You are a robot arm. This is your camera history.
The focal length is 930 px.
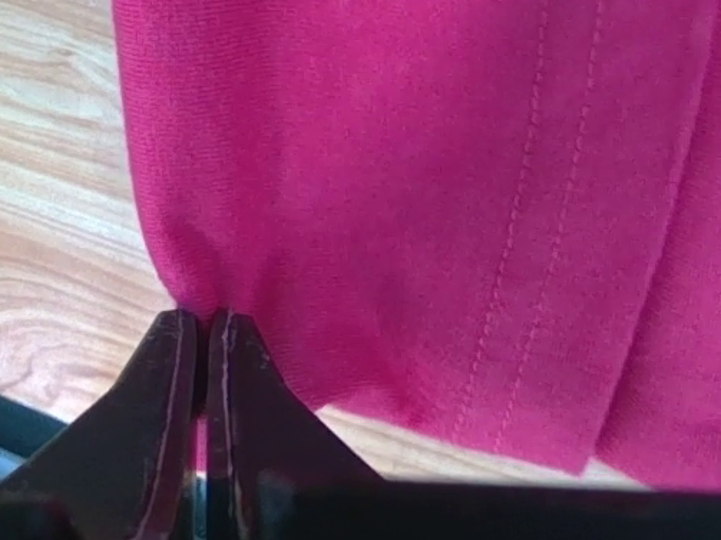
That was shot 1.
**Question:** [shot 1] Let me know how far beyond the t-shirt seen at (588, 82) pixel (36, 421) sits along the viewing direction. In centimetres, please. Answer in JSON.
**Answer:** {"value_cm": 7.5}

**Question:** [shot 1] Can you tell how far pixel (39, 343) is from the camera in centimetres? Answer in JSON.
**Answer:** {"value_cm": 20.1}

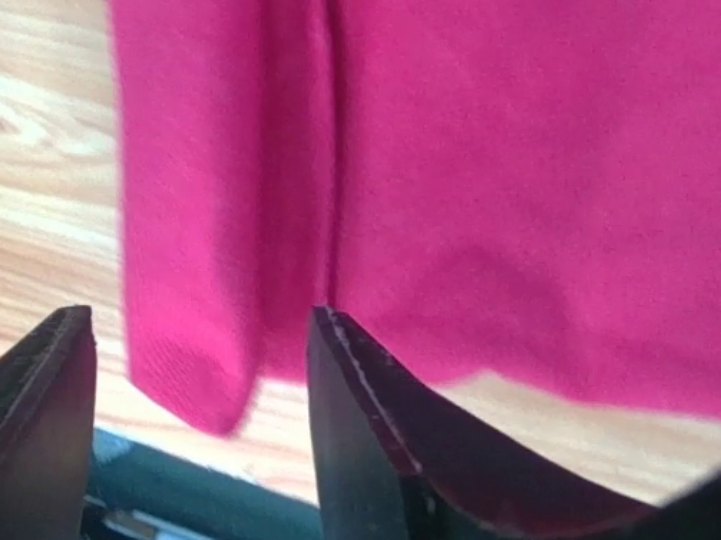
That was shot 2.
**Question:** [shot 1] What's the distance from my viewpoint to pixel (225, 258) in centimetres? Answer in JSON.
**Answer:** {"value_cm": 15.5}

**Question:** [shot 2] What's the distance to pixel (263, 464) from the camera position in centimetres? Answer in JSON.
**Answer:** {"value_cm": 23.6}

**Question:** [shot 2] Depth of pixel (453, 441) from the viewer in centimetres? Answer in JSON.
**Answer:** {"value_cm": 9.4}

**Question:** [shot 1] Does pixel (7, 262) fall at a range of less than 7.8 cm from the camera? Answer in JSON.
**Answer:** {"value": false}

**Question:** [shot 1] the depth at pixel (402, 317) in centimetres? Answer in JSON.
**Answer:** {"value_cm": 16.8}

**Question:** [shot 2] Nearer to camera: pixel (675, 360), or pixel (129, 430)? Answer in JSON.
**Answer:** {"value": "pixel (675, 360)"}

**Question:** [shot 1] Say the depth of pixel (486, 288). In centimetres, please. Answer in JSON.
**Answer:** {"value_cm": 16.1}

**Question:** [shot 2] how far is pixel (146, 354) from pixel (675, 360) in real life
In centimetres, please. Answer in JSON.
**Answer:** {"value_cm": 11.6}

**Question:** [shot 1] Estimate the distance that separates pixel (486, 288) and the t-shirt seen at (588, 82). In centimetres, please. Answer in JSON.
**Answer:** {"value_cm": 3.8}

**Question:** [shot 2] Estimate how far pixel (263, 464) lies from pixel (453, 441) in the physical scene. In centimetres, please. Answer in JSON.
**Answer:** {"value_cm": 14.9}

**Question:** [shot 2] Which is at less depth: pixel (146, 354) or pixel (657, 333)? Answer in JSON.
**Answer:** {"value": "pixel (657, 333)"}

